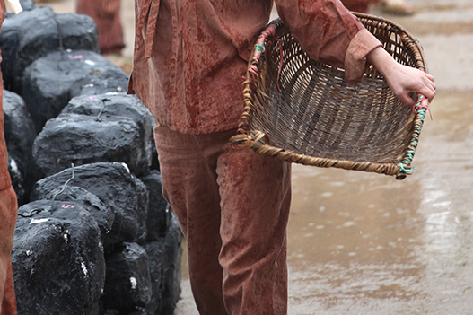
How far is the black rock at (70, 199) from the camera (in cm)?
729.3
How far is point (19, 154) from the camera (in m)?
8.484
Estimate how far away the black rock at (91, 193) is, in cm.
755.9
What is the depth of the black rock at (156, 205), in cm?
824.2
